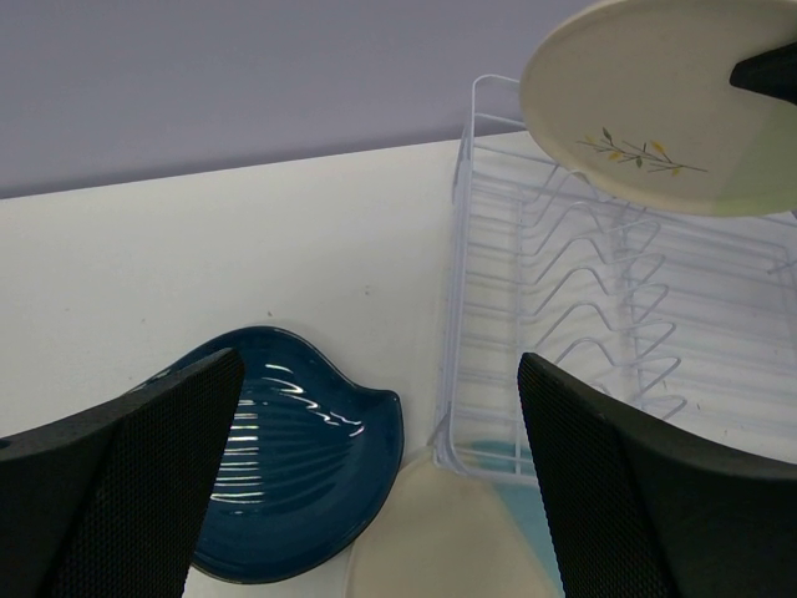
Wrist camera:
If x were measured leftward from the right edge, which of the rack @ column 668, row 310 and the image centre would have the higher x, the object or the centre?
the centre
Which of the image's two halves, right or left, should you print if you want the part of the rack @ column 668, row 310 out of the print?
left
